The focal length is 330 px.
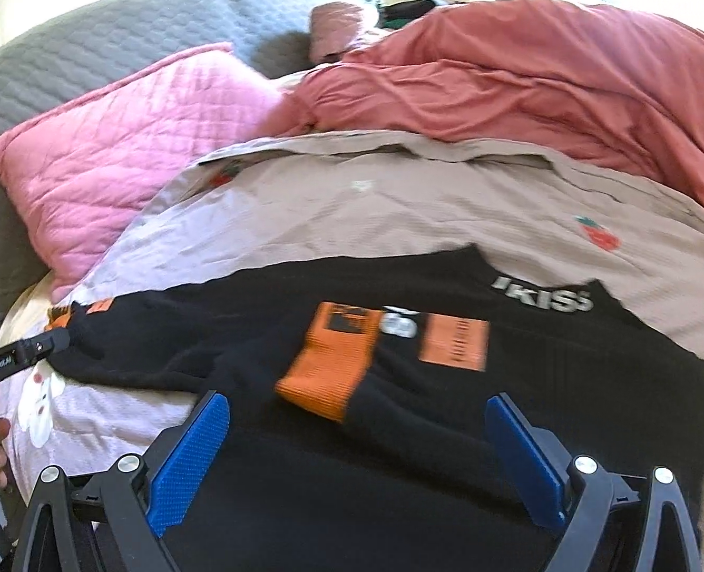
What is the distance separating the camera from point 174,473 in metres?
0.067

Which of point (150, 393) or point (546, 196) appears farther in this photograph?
point (546, 196)

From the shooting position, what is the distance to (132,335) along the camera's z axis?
274 millimetres

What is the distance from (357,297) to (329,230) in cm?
12.2

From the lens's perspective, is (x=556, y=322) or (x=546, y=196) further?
(x=546, y=196)

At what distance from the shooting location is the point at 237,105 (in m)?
0.597

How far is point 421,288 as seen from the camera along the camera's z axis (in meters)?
0.261

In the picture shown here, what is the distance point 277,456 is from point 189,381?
9.8 cm

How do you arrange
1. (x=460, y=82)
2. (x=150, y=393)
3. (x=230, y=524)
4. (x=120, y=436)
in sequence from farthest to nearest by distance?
(x=460, y=82), (x=150, y=393), (x=120, y=436), (x=230, y=524)

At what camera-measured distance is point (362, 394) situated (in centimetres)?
18.5

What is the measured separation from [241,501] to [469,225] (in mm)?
325

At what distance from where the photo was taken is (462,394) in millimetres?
189

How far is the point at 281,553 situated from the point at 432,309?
20.0cm

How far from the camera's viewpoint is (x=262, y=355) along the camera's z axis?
0.760 ft

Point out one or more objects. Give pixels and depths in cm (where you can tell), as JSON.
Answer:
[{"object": "salmon duvet", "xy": [570, 82], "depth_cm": 35.2}, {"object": "pink quilted pillow", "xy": [117, 150], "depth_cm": 45.5}, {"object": "pale pink bedsheet", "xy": [412, 203], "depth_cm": 37.4}, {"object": "grey quilted cover", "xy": [44, 66]}, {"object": "black sweater", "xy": [412, 460], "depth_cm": 15.5}]

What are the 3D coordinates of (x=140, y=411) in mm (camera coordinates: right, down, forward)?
(-176, 100, 211)

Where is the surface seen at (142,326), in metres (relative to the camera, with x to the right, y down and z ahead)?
(-0.218, 0.038, 0.282)

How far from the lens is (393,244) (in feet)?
1.079
